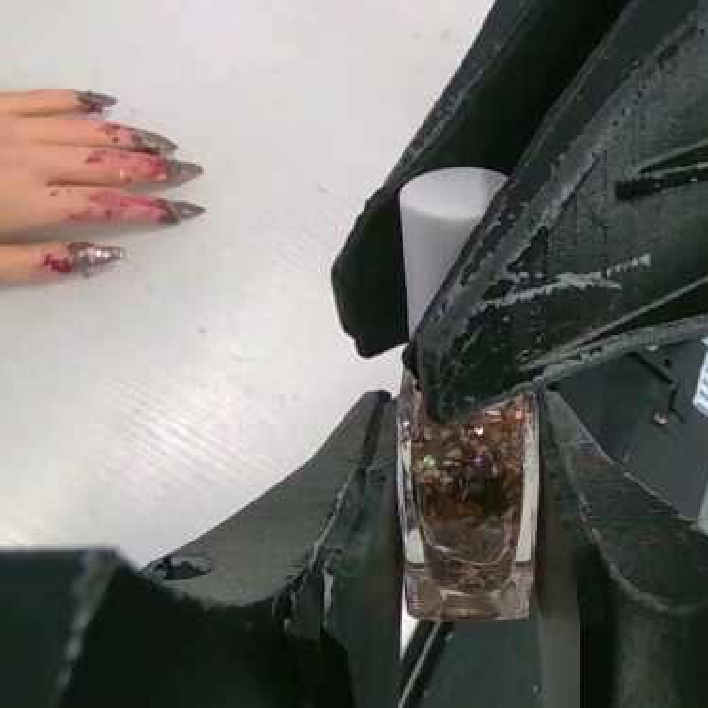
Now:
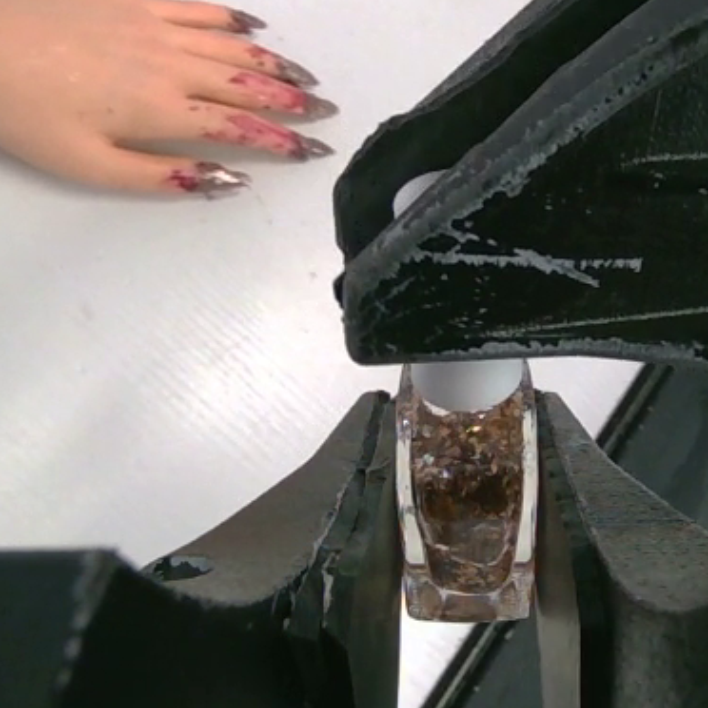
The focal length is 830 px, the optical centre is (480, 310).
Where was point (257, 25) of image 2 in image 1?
[107, 102]
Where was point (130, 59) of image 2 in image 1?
out of view
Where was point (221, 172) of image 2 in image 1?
[93, 249]
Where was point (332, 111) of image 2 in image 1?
[196, 172]
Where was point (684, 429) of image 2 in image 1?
[588, 412]
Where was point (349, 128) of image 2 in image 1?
[217, 185]
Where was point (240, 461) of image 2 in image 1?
[157, 522]
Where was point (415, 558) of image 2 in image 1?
moved
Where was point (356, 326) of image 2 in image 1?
moved
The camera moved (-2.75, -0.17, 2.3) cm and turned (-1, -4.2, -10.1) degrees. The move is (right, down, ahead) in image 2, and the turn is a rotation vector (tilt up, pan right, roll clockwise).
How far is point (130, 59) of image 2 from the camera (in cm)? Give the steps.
Match in image 1: out of view, so can't triangulate
Depth by eye ≈ 34.2 cm
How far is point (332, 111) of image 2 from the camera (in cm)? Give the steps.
Match in image 1: (196, 172)
Lens distortion: small
Corrected for the turn = (196, 172) rotated by (1, 4.2, 10.1) degrees = (290, 119)
Parallax in x = 290 − 332 = -42 px
Pixels from centre = 290 − 480 = -190 px
Depth = (focal length × move right − pixels from centre × move ahead) / parallax = (830 × (-2.75) − (-190) × 2.3) / (-42) = (-2282.5 − (-437)) / (-42) = -1845.5 / (-42) = 43.9 cm
